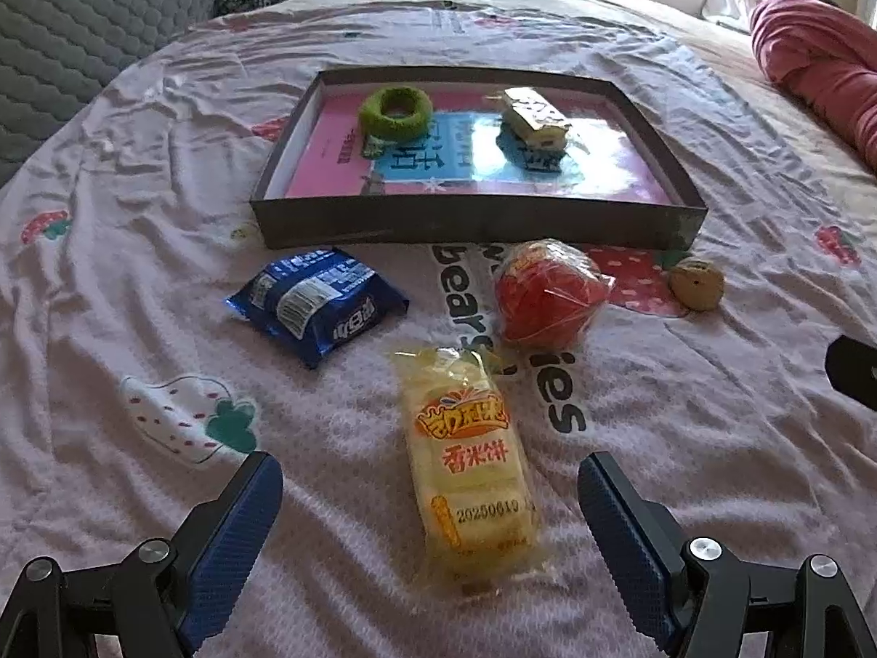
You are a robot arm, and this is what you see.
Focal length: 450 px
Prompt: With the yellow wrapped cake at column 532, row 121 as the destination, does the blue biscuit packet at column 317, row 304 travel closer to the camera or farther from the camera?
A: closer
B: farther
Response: B

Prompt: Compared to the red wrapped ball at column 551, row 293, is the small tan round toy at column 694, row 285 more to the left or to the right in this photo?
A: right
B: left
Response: A

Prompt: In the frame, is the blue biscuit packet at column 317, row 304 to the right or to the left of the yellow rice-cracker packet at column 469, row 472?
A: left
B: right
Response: A

